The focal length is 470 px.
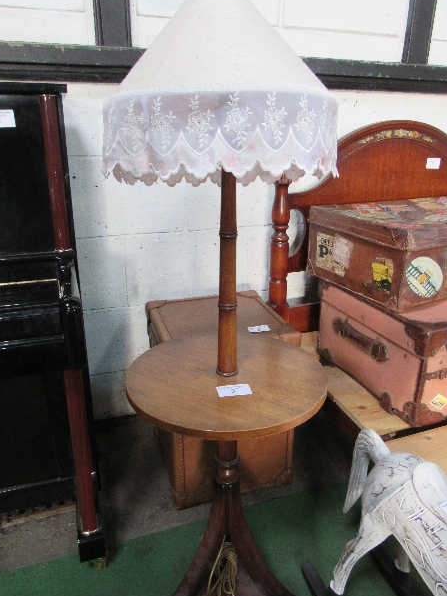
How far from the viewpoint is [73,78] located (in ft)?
5.57

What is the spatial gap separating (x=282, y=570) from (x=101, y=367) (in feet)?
3.64

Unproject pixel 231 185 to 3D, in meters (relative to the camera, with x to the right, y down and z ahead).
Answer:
(0.02, -0.24, 0.99)

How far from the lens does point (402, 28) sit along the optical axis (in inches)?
80.0

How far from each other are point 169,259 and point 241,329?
1.85 ft

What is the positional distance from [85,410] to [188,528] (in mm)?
624

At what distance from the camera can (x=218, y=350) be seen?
1150 mm

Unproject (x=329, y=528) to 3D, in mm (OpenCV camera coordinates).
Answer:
(367, 797, 1608)

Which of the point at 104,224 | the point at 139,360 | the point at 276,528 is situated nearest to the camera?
the point at 139,360

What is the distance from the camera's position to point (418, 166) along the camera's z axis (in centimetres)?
216

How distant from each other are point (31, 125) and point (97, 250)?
2.31 feet

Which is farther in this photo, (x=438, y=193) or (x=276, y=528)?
(x=438, y=193)

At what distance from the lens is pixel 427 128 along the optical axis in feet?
6.85

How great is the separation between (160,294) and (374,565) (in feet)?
4.26

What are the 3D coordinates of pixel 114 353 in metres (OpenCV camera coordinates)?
(-0.48, 0.25, 2.10)

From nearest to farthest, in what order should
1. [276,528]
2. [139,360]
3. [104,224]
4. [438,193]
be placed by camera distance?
[139,360]
[276,528]
[104,224]
[438,193]

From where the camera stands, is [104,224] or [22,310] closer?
[22,310]

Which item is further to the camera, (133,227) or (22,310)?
(133,227)

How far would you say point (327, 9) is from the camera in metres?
1.90

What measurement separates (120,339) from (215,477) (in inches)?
38.9

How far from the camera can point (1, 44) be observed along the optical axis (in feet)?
5.18

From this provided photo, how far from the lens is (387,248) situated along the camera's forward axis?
60.7 inches

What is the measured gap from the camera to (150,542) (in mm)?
1564
